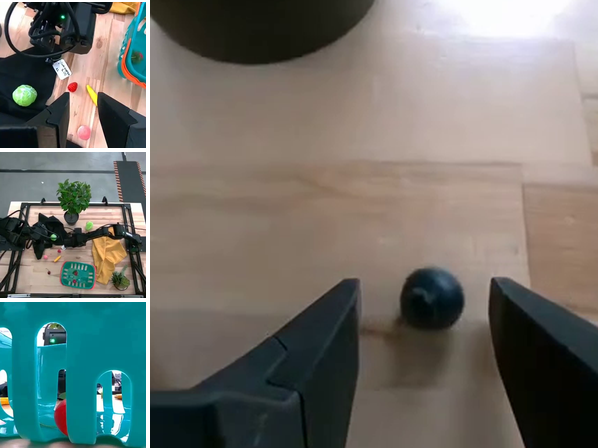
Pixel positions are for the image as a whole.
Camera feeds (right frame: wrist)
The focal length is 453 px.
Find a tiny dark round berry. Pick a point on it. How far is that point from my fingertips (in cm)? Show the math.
Where the fingertips would meet: pixel (431, 296), depth ≈ 10.9 cm
Tiny dark round berry: pixel (430, 297), depth ≈ 10.5 cm
Forward = object depth − fingertip depth = 10.5 − 10.9 = -0.4 cm
Right of the fingertips ≈ -0.1 cm
Down from the fingertips ≈ -0.1 cm
Distance = √(forward² + right² + down²) = √((-0.4)² + (-0.1)² + (-0.1)²) = 0.4 cm
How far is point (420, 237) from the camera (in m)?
0.122
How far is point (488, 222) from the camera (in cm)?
12.4
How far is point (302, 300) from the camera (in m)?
0.116
